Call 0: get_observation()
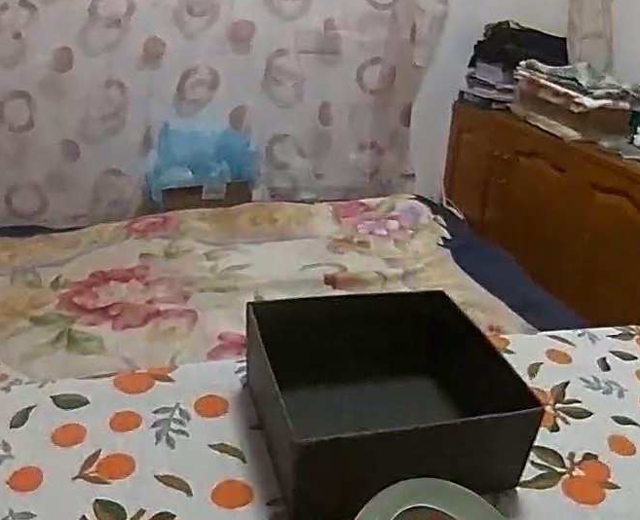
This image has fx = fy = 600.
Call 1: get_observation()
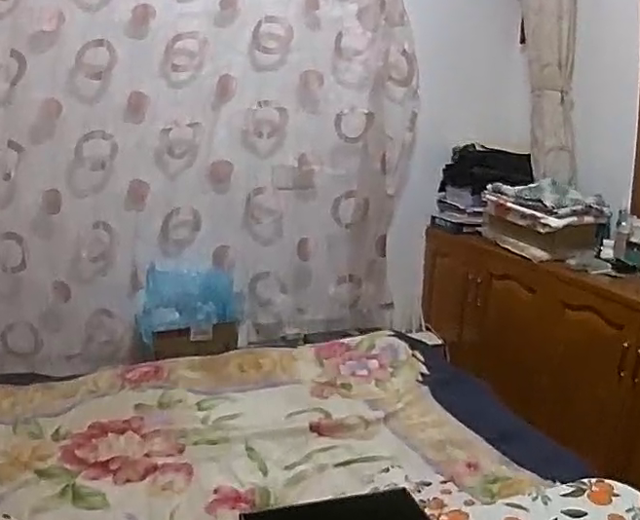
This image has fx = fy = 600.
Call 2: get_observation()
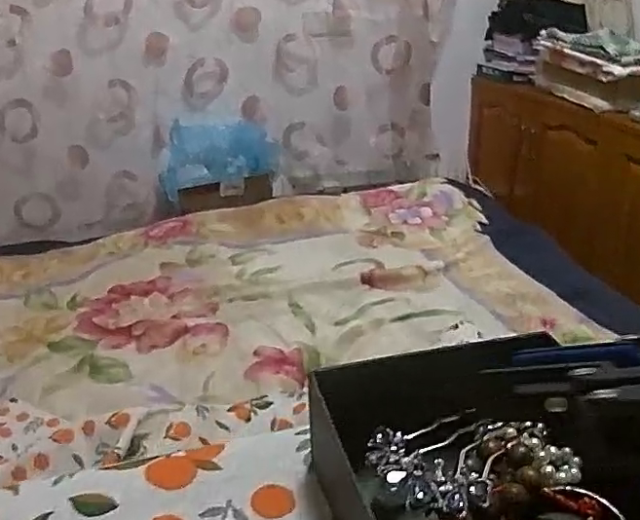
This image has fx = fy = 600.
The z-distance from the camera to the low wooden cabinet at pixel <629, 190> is 1553mm.
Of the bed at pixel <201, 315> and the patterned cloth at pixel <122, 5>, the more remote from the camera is the patterned cloth.
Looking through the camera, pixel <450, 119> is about 2267mm away.
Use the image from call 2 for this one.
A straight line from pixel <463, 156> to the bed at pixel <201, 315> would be 1621mm long.
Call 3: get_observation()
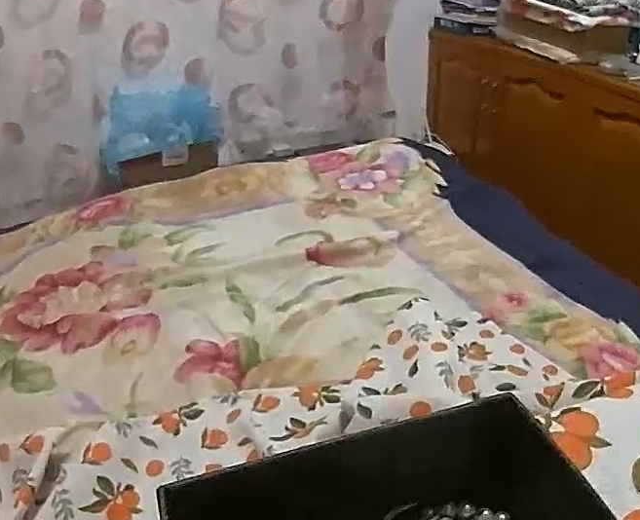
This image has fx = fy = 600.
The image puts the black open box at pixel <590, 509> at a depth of 161mm.
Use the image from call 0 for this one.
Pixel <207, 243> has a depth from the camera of 1349mm.
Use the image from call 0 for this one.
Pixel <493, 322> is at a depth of 1082mm.
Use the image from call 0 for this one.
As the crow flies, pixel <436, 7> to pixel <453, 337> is 2086mm.
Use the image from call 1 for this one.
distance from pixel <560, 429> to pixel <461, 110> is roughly 1363mm
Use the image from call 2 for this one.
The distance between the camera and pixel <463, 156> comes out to 2340mm.
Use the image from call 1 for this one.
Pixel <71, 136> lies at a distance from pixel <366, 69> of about 1101mm.
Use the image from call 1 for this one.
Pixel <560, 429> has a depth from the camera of 1747mm.
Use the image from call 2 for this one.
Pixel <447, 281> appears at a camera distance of 1099mm.
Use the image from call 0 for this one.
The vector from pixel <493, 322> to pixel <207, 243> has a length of 652mm.
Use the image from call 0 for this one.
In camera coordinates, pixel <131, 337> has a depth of 957mm.
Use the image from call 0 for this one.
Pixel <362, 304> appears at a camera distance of 368mm.
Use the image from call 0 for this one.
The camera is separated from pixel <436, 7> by 2141mm.
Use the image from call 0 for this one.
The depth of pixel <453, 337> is 365mm.
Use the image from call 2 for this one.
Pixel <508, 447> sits 253mm from the camera.
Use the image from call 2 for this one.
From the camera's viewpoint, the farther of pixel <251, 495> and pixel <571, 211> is pixel <571, 211>.
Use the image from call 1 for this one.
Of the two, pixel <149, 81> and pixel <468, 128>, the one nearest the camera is pixel <149, 81>.
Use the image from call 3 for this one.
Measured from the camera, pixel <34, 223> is 1187mm away.
